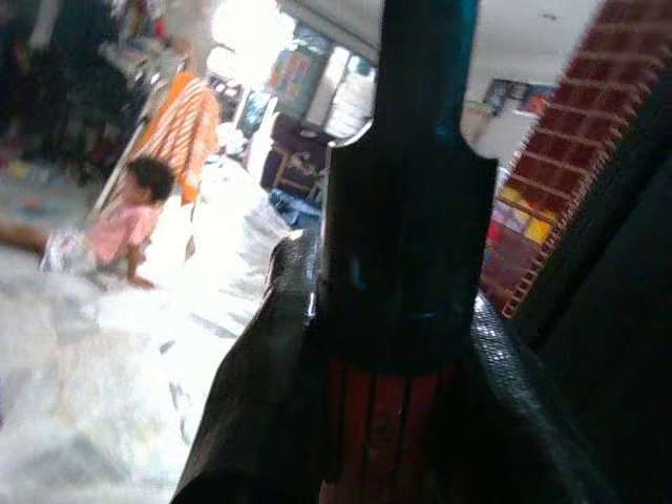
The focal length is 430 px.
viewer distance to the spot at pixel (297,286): 7.1 centimeters
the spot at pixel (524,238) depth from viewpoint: 85.6 centimeters
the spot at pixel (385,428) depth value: 6.3 centimeters
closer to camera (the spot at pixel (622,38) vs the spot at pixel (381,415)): The spot at pixel (381,415)
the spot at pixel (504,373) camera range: 5.7 centimeters
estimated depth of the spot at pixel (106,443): 109.1 centimeters
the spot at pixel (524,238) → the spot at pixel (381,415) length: 87.6 centimeters
